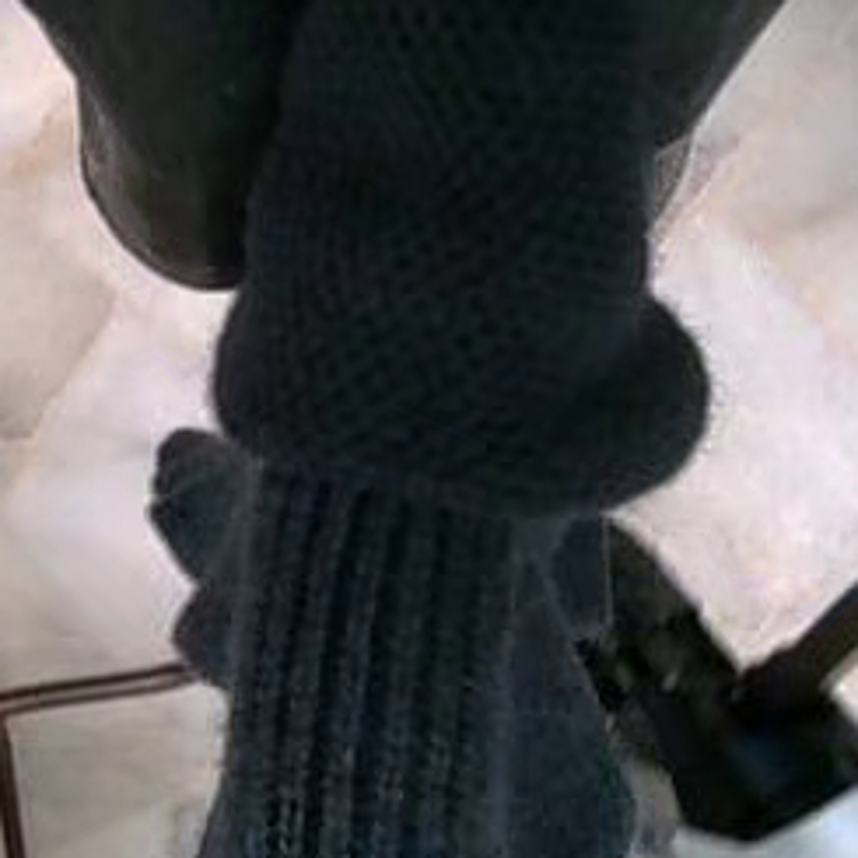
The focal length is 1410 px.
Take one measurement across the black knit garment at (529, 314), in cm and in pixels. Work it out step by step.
True size ≈ 2.1 cm
Opposite edges: (250, 265), (688, 342)
Apparent size = √((688 - 250)² + (342 - 265)²) = 445 px
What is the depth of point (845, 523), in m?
0.899
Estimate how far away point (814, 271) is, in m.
0.838
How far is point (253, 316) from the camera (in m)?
0.065
